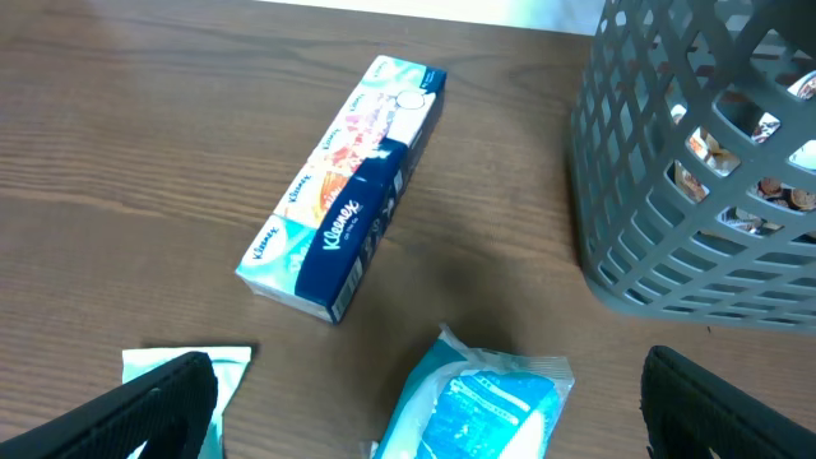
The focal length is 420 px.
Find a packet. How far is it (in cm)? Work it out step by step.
Location: (482, 399)
Endpoints: (403, 390), (552, 430)
Span in pixels = sqrt((552 - 403)^2 + (430 - 390)^2) = 154 px
Actual span ≈ 9.0 cm
Distance from the camera = focal length * actual span / span in pixels = 420 * 9.0 / 154 = 24.5 cm
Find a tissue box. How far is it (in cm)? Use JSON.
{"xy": [310, 253], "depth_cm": 29.9}
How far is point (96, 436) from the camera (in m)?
0.060
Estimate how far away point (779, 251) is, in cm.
19.4
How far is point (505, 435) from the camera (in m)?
0.240
